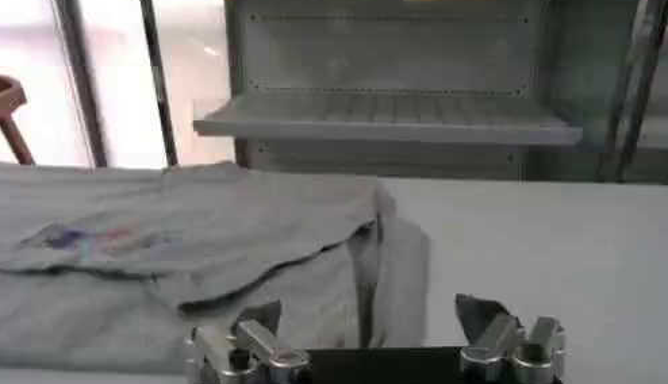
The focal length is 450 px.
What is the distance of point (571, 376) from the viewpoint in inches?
10.30

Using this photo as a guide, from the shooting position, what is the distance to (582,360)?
273 millimetres

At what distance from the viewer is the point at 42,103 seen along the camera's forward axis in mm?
1723

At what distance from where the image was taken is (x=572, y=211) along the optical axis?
1.639 feet

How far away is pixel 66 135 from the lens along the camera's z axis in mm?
1747
